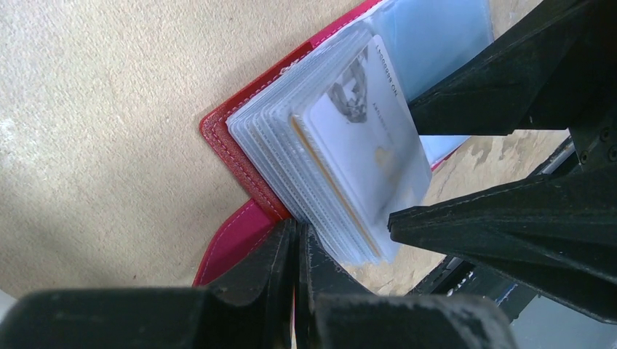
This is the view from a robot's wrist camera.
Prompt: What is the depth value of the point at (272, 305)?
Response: 2.6 in.

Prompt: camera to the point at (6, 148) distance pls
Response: 3.8 in.

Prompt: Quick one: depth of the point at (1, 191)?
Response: 3.9 in.

